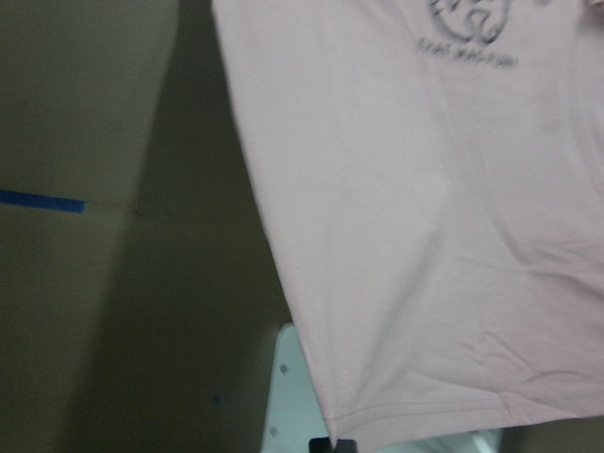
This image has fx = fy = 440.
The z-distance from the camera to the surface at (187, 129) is 35.5 centimetres.
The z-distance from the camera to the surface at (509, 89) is 38.7 centimetres.
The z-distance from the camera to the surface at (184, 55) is 35.1 centimetres.
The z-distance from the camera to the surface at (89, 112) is 33.5 centimetres.
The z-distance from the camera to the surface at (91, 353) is 35.1 centimetres.
